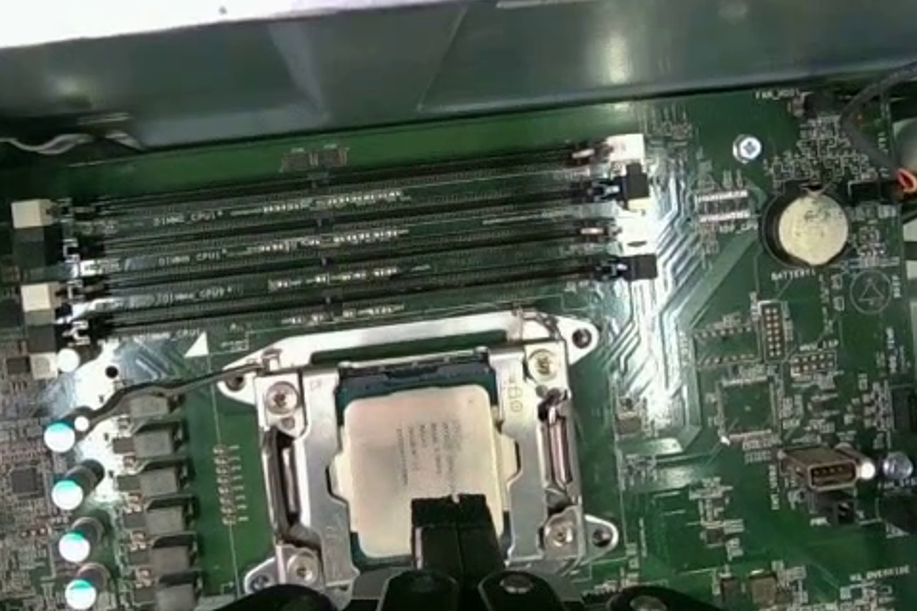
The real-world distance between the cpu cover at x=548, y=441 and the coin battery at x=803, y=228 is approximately 9.0 cm.
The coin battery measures 2.2 cm across.
